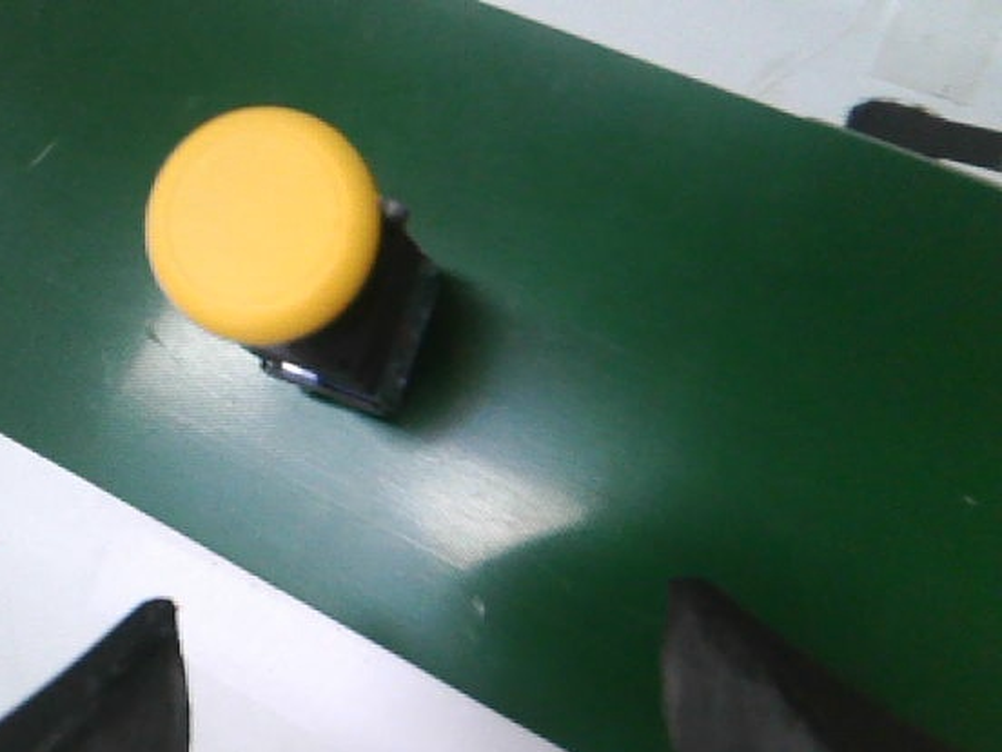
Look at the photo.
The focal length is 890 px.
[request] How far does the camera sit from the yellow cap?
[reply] Somewhere near 12.6 cm.
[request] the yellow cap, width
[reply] Best guess: 3.4 cm.
